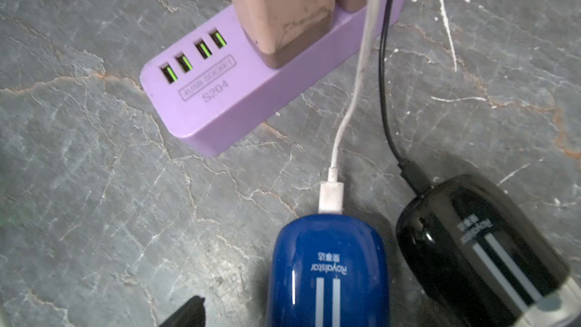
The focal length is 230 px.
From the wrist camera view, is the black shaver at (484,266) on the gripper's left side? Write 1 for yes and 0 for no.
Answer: 0
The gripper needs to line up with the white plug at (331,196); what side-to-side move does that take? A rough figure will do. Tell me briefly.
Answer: Best guess: 8 mm right.
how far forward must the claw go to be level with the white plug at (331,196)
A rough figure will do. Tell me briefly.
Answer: The white plug at (331,196): 44 mm.
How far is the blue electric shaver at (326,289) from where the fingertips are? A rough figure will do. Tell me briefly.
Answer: Around 10 mm, I'd say.
